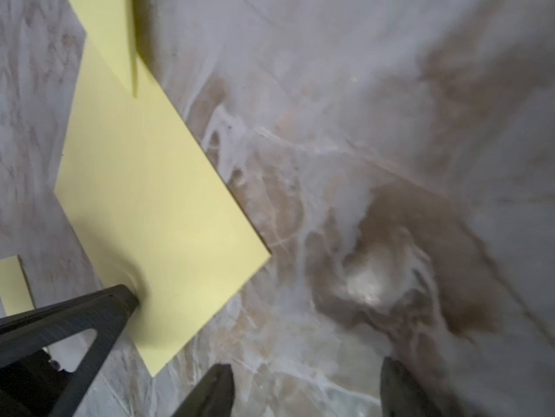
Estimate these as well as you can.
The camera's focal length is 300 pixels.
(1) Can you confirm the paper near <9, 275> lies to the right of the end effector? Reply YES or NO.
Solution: NO.
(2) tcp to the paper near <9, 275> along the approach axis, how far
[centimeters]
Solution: Roughly 20.6 cm.
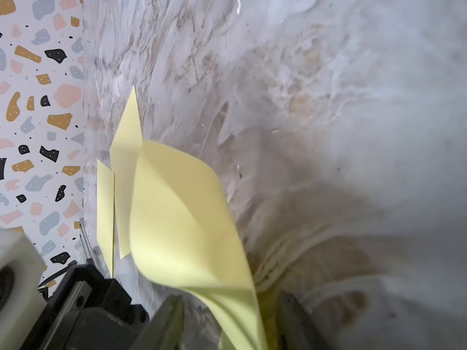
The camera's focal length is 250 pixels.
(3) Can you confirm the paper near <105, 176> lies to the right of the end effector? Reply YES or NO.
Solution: NO.
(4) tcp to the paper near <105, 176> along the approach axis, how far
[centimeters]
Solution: Roughly 27.4 cm.
